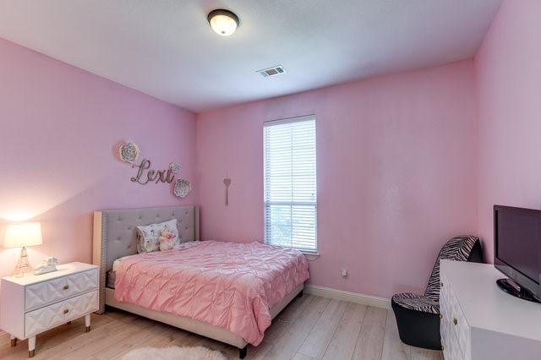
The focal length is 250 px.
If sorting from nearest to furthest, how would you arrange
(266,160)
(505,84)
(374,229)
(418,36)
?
(505,84), (418,36), (374,229), (266,160)

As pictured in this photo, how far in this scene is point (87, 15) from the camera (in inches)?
77.9

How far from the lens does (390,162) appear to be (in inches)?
116

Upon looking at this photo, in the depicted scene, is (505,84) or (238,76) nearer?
(505,84)

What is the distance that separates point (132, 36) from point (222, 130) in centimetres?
202

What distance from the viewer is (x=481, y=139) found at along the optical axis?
8.07 feet

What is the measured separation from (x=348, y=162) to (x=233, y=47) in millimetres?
1846

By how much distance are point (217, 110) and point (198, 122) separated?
0.46m

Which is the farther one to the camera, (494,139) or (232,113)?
(232,113)

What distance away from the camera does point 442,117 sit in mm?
2723

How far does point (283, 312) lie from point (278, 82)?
2736mm

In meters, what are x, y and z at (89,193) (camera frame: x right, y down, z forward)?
(-2.07, 0.16, 2.91)

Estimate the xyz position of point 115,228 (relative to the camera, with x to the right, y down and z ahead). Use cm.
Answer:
(-183, 57, 299)

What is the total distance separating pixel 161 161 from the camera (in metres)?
3.79

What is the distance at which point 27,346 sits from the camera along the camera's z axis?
2.20m

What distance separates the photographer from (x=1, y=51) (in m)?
2.28

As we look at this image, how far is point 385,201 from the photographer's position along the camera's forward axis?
296 cm

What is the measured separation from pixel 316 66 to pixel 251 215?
7.27ft

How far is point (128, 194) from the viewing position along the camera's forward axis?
3340 mm

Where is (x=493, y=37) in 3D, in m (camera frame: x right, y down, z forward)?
(1.83, -1.17, 2.09)

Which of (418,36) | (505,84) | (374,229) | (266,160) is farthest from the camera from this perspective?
(266,160)

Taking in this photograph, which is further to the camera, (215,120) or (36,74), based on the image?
(215,120)

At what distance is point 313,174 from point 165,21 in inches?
90.7
